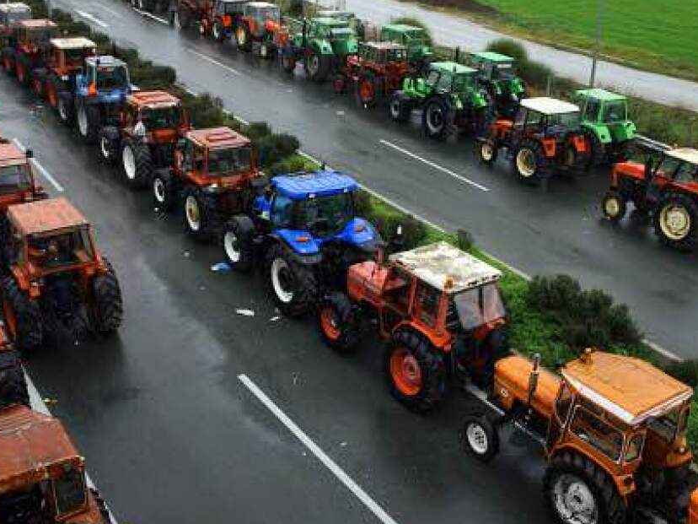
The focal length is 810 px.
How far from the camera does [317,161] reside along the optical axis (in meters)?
23.1

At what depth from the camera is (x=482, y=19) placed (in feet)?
162

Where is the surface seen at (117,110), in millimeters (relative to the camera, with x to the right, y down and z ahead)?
(-6679, -4383, 23456)

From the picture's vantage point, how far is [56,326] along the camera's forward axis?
578 inches

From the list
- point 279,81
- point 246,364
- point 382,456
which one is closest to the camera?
point 382,456

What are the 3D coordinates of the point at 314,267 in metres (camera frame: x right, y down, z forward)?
(-0.62, 0.11, 14.77)

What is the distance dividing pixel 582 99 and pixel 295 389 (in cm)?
1478

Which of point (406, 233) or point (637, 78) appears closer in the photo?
point (406, 233)

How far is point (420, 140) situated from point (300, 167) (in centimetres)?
663

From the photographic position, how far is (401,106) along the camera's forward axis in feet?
90.0

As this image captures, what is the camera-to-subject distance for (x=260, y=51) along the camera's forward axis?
35.5 metres

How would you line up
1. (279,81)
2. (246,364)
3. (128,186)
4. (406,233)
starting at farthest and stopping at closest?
(279,81) → (128,186) → (406,233) → (246,364)

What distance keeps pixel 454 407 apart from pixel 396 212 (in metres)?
7.84

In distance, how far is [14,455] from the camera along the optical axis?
8.85m

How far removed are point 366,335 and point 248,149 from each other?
18.0ft

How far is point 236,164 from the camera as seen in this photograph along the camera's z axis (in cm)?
1783

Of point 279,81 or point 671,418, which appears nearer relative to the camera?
point 671,418

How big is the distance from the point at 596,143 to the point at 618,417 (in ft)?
49.2

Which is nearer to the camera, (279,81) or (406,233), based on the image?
(406,233)

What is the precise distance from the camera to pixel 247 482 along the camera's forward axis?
1125 centimetres

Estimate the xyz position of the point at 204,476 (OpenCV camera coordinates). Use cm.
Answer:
(-202, 299, 1133)

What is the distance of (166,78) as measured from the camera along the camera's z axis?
28.1 meters

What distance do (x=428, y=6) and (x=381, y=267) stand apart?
44011 millimetres
